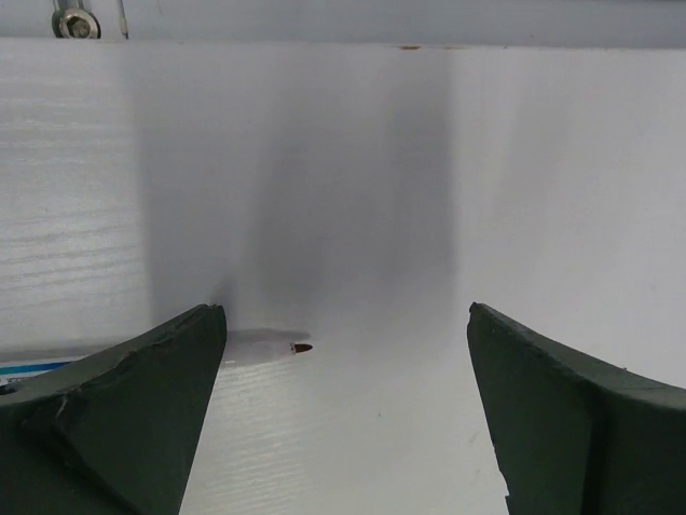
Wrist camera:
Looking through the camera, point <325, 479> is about 18.7 cm away.
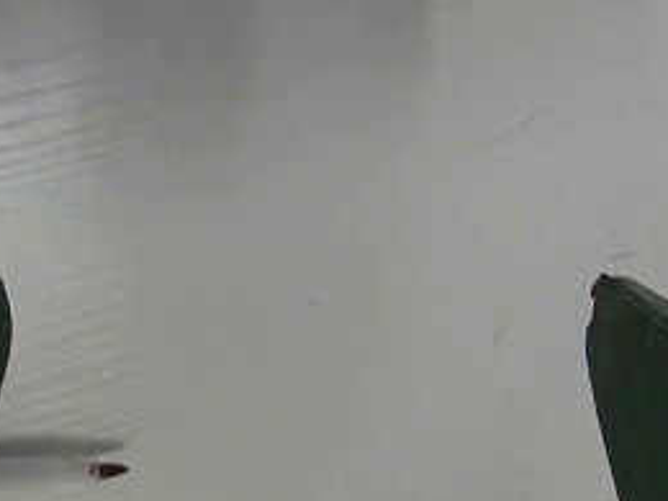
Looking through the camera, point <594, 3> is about 20.5 cm away.
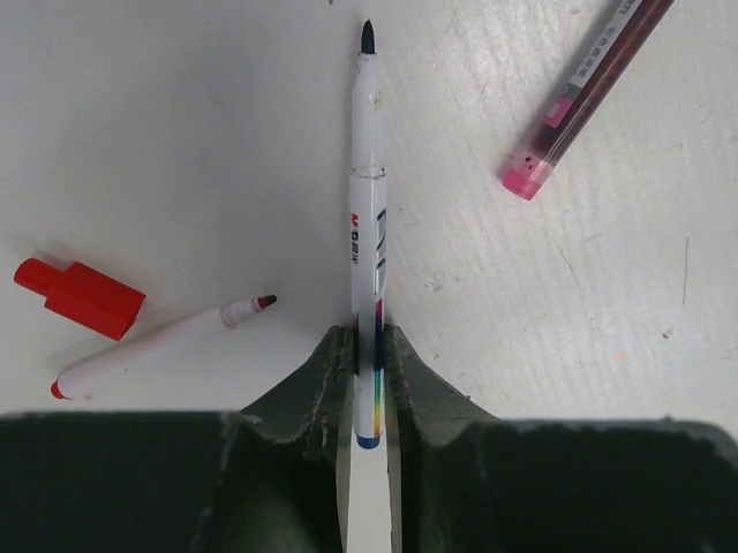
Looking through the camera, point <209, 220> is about 13.3 cm away.
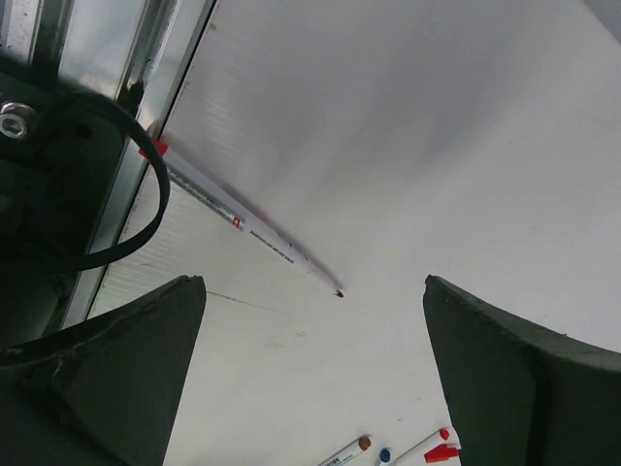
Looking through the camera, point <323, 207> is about 19.2 cm away.
